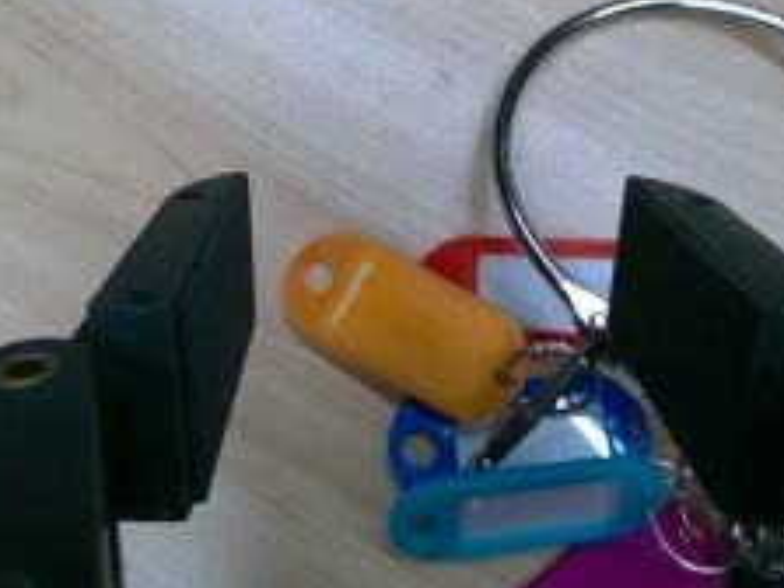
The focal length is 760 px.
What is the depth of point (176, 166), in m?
0.15
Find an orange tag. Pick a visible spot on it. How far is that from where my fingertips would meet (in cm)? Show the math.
Where the fingertips would meet: pixel (433, 250), depth ≈ 11.2 cm
Orange tag: pixel (421, 337), depth ≈ 13.8 cm
Forward = object depth - fingertip depth = 13.8 - 11.2 = 2.6 cm
Right of the fingertips ≈ 0.0 cm
Down from the fingertips ≈ 1.7 cm
Distance = √(forward² + right² + down²) = √(2.6² + 0.0² + 1.7²) = 3.1 cm
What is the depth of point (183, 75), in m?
0.15
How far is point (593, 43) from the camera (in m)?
0.16
